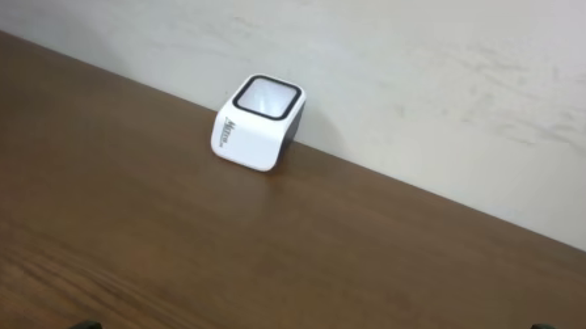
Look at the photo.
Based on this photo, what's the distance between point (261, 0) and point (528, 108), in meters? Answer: 0.391 meters
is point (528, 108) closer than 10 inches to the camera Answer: No
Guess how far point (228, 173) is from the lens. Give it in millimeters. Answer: 530 millimeters
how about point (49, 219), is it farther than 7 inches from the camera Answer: Yes
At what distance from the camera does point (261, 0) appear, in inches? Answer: 24.3 inches
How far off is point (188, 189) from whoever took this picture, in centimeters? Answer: 47.7 centimeters
